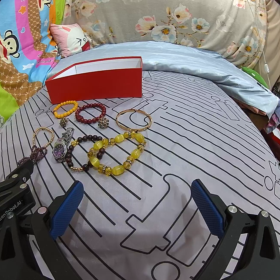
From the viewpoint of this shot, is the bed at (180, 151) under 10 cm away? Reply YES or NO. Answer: NO.
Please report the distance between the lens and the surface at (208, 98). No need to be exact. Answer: The depth is 29 cm.
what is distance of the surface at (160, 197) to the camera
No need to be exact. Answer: It's roughly 13 cm from the lens.
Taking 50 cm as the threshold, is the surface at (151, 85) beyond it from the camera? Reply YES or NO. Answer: NO.
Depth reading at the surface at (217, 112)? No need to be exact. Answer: Roughly 24 cm from the viewpoint.
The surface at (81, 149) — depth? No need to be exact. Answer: Maybe 17 cm.
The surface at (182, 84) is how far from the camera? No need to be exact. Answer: Maybe 34 cm.
